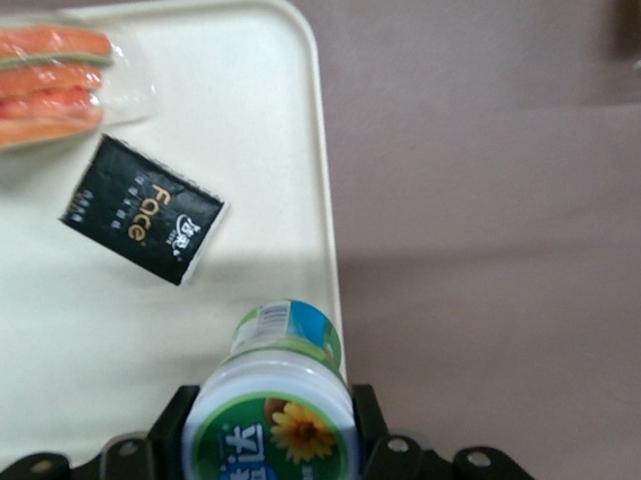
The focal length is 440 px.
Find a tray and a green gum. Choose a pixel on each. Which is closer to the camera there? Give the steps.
Tray: at (74, 352), depth ≈ 27.5 cm
Green gum: at (271, 438), depth ≈ 12.7 cm
Comparison: 12.7 < 27.5
Closer: green gum
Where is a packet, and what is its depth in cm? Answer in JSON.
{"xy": [143, 210], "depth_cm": 23.1}
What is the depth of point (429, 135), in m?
0.257
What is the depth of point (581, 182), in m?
0.263
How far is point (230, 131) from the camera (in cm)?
25.4
